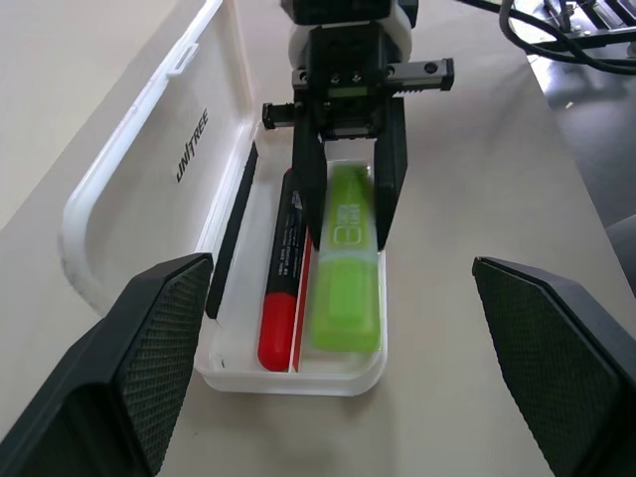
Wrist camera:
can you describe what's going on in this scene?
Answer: an open white case with unitree printed inside its lid sits on a pale tabletop, holding a black and red marker-like item and a bright green item. a black robot gripper is reaching down from the top with its fingers around the green item. two dark textured gripper fingers also poke in from the left and right edges of the view.
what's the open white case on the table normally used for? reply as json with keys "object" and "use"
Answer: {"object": "open white case", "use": "storing and carrying small items"}
So is the point located at (343, 260) further from the camera than 30 cm, would you say?
Answer: No.
What's the range from the camera to the point at (302, 118) in cm?
Answer: The camera is 18.4 cm from the point at (302, 118).
i need the depth for the red marker located at (283, 301)
(in cm)
Answer: Close to 18.3 cm.
